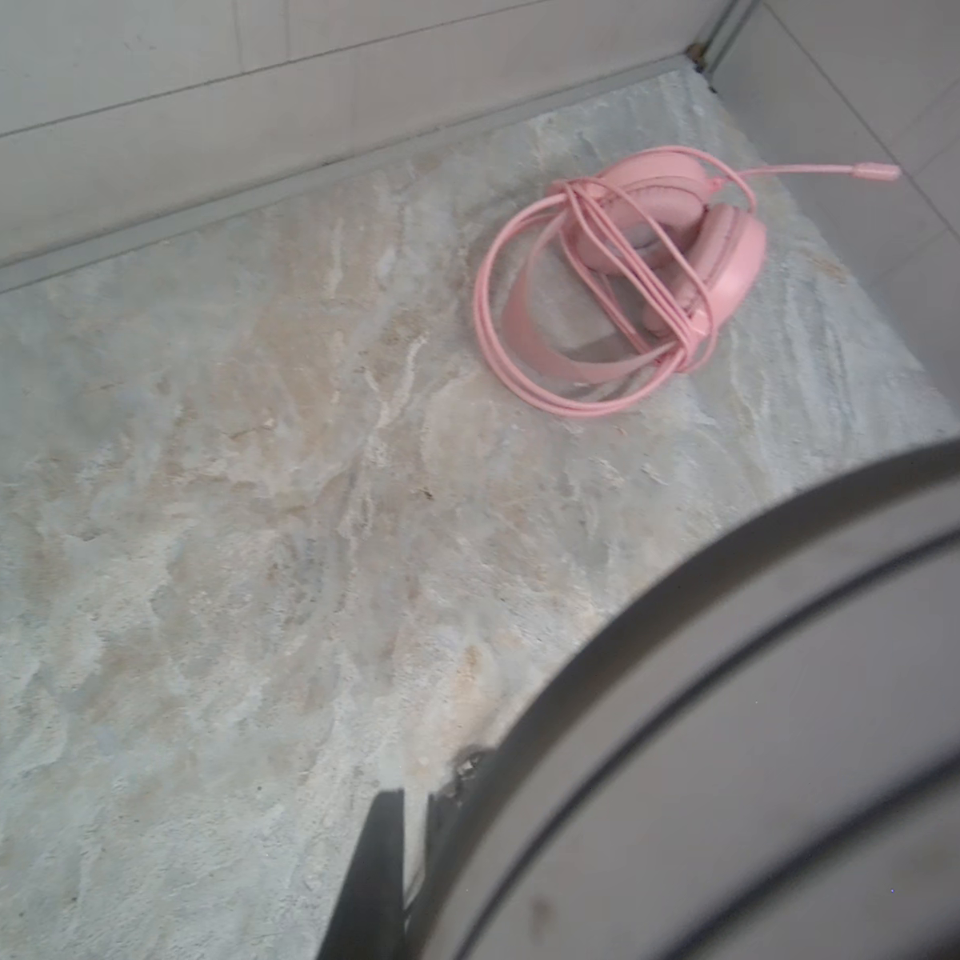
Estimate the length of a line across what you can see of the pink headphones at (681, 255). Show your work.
Physical span ~ 14.4 cm
Edge pixels: (602, 171), (733, 310)
Apparent span = sqrt((733 - 602)**2 + (310 - 171)**2) = 191 px
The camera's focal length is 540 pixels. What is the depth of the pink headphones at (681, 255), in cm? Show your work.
Depth = focal length * physical span / apparent span = 540 * 14.4 / 191 = 40.7 cm
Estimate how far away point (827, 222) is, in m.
0.615
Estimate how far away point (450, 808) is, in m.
0.349
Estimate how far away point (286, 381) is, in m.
0.413
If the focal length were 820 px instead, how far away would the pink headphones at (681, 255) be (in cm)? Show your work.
Depth = focal length * physical span / apparent span = 820 * 14.4 / 191 = 61.8 cm
